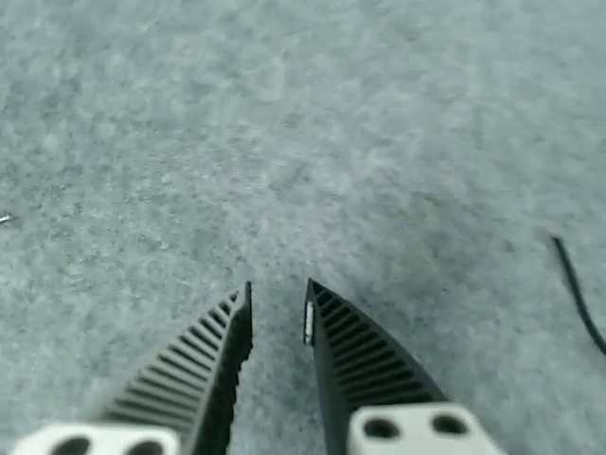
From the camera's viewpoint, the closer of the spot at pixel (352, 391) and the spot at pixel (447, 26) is the spot at pixel (352, 391).
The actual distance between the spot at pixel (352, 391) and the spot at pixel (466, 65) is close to 0.19 meters.
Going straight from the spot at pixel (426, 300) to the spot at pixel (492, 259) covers 0.04 meters.
